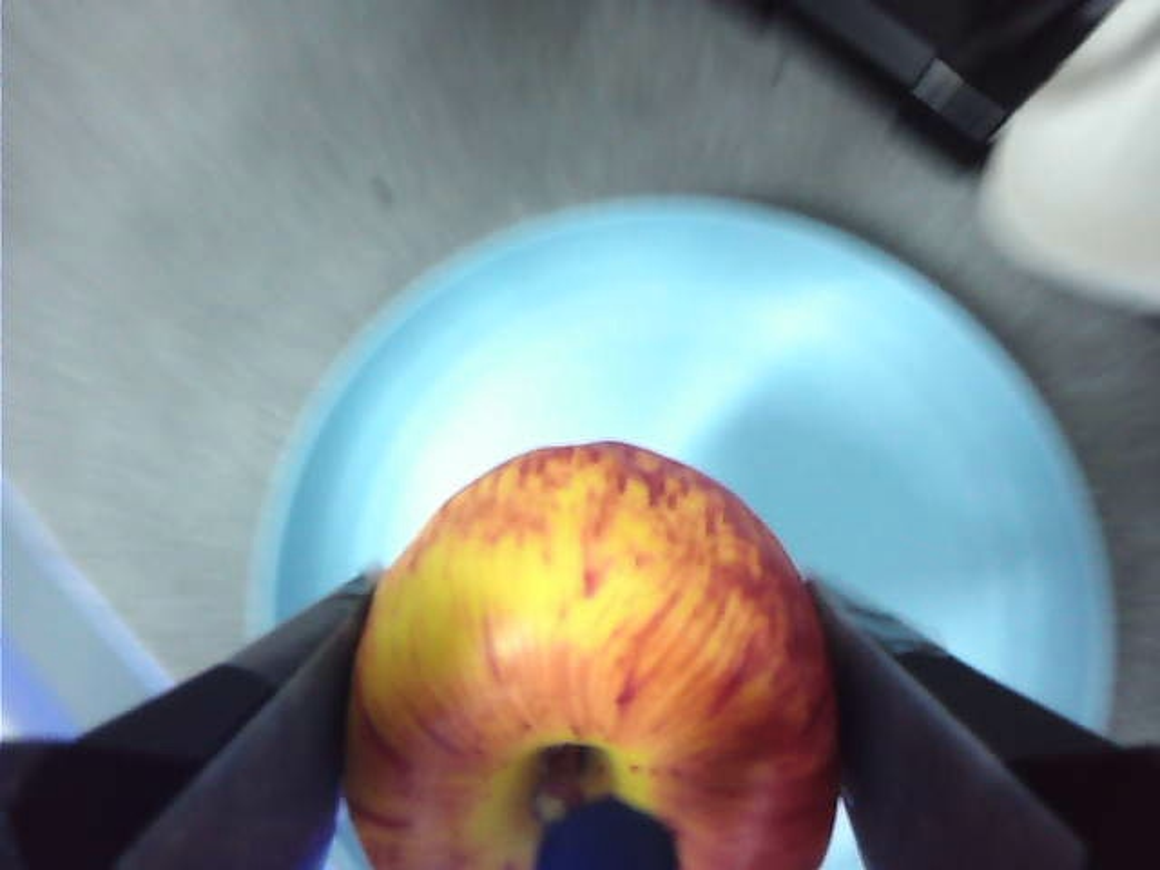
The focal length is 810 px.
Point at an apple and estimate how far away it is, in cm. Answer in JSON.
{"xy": [593, 629], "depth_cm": 8.8}
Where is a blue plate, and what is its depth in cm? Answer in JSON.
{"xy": [738, 339], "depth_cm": 21.5}
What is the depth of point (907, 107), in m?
0.215
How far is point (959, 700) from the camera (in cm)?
9.1
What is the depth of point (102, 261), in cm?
26.3
